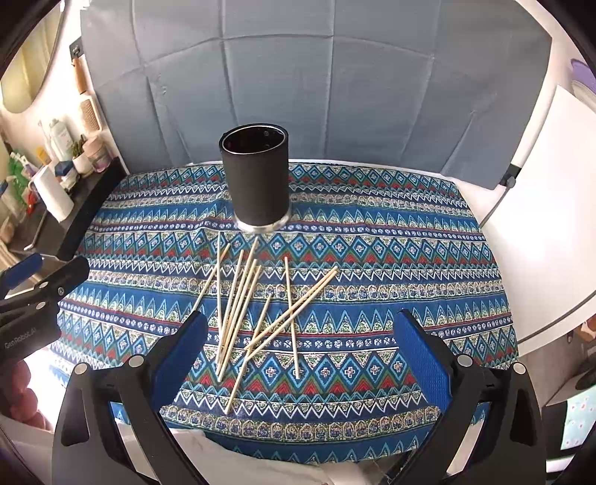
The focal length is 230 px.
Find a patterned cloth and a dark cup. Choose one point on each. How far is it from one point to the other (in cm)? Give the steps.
Patterned cloth: at (406, 243), depth ≈ 41.7 cm
Dark cup: at (251, 185), depth ≈ 34.0 cm
Offset across the image ≈ 29.9 cm
Depth offset = 41.7 − 34.0 = 7.7 cm
Distance = √(offset across the image² + depth offset²) = √(29.9² + 7.7²) = 30.9 cm
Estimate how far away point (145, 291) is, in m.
0.341
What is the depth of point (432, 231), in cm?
43.8
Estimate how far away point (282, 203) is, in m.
0.406
